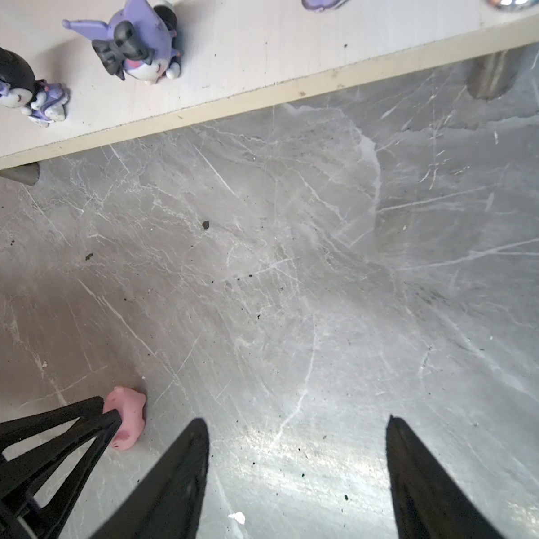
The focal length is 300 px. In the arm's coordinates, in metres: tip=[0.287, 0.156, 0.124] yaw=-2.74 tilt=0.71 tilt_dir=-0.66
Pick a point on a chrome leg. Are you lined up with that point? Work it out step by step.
Chrome leg: at (493, 73)
Going straight down, the gripper lands at: (360, 366)
Offset right in the picture ≈ 0.082 m
Offset up in the picture ≈ 0.155 m
Picture right, in the arm's axes = (cos(yaw), sin(yaw)) = (cos(-2.74), sin(-2.74)) = (-0.920, -0.391)
Picture up, in the arm's axes = (-sin(yaw), cos(yaw)) = (0.391, -0.920)
Move = offset right × picture right + offset up × picture up = 0.082 × (-0.920, -0.391) + 0.155 × (0.391, -0.920) = (-0.015, -0.175) m
Goal = tip + move = (0.287, 0.156) + (-0.015, -0.175) = (0.272, -0.019) m
Distance to move = √((-0.015)² + (-0.175)²) = 0.176 m
Lined up (within 0.02 m)? 0.176 ≥ 0.02, so no
